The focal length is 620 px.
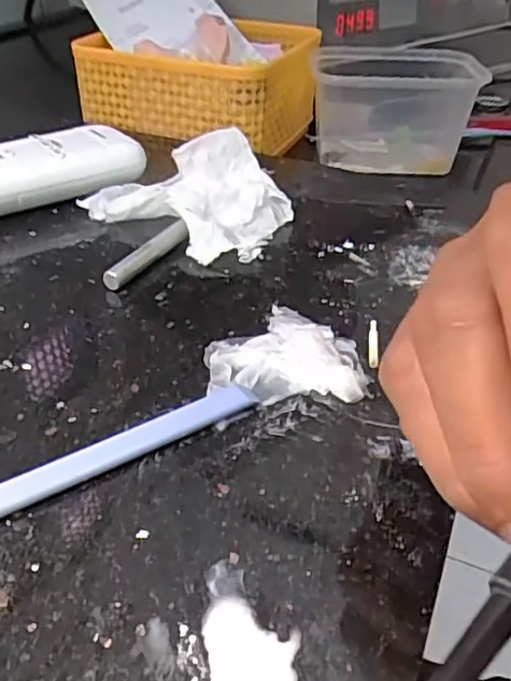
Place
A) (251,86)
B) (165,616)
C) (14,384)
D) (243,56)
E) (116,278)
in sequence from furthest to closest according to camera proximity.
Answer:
(243,56) → (251,86) → (116,278) → (14,384) → (165,616)

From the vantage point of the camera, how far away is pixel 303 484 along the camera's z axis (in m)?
0.166

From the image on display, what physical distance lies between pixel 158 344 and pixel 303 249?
93 mm

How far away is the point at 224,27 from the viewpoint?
437 millimetres

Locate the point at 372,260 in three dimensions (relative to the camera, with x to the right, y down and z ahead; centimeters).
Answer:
(5.0, -3.4, 26.9)

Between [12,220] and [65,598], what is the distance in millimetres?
203

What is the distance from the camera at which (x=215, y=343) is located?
0.702 feet

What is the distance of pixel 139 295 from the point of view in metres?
0.241

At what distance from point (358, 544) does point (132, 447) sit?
6.6 cm

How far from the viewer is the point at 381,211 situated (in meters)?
0.314

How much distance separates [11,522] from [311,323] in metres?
0.122

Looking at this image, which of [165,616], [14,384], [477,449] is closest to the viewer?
[477,449]

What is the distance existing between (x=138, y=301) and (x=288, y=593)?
0.437ft

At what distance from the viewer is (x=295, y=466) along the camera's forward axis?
0.562 ft

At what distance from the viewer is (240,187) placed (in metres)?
0.297

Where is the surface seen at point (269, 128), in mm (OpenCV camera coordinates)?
(8, -132, 399)

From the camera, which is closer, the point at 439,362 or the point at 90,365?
the point at 439,362

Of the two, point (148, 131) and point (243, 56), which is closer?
point (148, 131)

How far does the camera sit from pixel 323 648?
0.129 meters

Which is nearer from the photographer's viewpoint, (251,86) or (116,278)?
(116,278)

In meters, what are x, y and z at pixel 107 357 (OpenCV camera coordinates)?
(-0.050, 0.006, 0.208)

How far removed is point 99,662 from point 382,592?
6.5cm

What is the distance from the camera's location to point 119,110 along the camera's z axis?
15.90 inches
